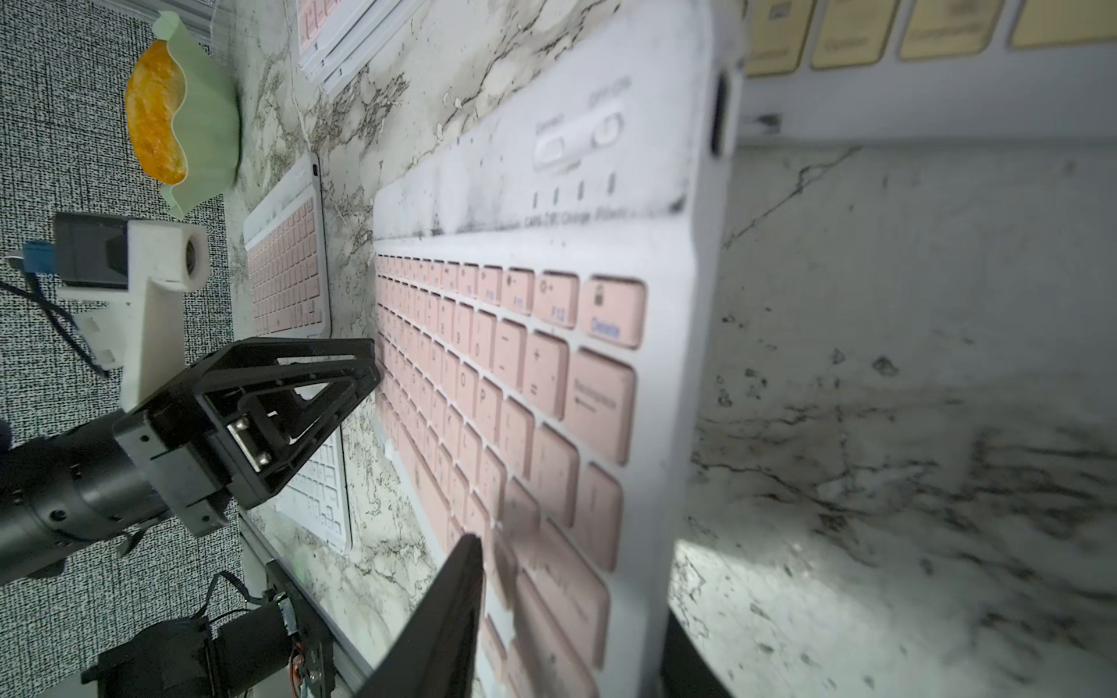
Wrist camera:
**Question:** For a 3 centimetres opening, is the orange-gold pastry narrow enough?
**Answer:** no

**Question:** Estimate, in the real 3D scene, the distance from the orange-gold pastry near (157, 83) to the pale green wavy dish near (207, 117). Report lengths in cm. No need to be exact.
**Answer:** 5 centimetres

